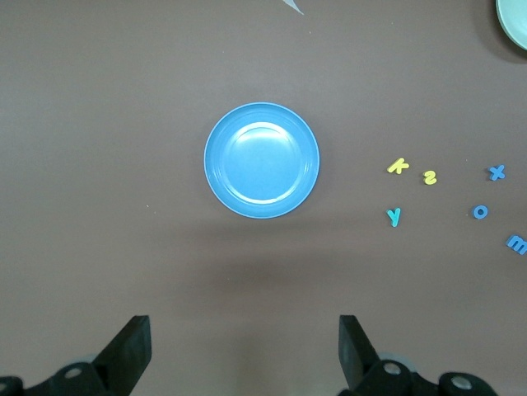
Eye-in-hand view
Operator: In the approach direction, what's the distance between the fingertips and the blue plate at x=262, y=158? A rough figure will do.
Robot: 0.41m
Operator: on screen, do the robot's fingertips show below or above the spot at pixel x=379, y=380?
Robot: above
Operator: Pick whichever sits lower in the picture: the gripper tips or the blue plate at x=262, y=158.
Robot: the gripper tips
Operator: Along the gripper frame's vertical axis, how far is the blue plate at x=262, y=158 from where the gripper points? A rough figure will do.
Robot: up by 0.10m
